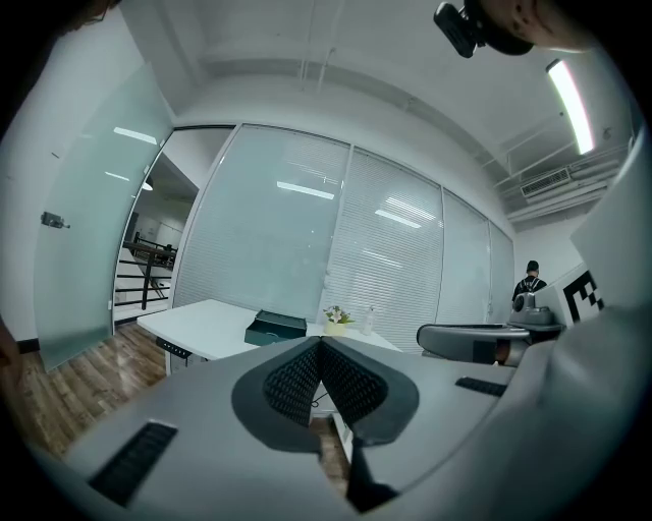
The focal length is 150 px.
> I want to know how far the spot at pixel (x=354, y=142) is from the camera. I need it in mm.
1283 mm.
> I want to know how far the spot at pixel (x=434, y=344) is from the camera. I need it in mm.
116 mm.
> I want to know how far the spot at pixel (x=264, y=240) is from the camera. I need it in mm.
1057 mm.
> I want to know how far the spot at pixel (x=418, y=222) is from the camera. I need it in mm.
1327 mm.
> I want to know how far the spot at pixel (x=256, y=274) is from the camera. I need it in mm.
1023 mm.
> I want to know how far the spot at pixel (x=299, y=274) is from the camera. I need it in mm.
1076 mm.
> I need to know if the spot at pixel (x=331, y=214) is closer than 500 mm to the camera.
No.
